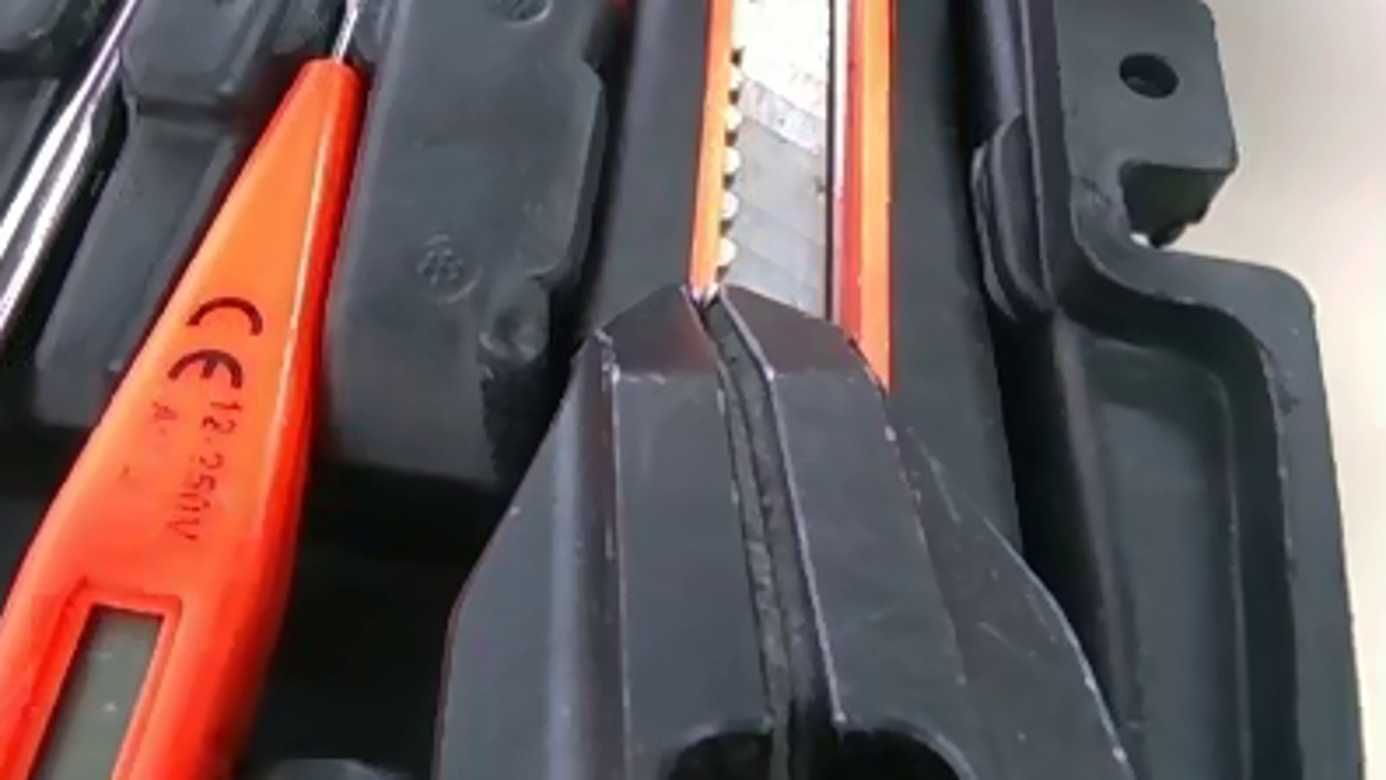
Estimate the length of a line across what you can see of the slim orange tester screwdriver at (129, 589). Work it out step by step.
True size ≈ 1.8 cm
Opposite edges: (29, 549), (272, 647)
Size in pixels = sqrt((272 - 29)^2 + (647 - 549)^2) = 262 px
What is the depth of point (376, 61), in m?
0.120
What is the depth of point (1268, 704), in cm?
8.7
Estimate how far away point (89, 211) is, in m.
0.116
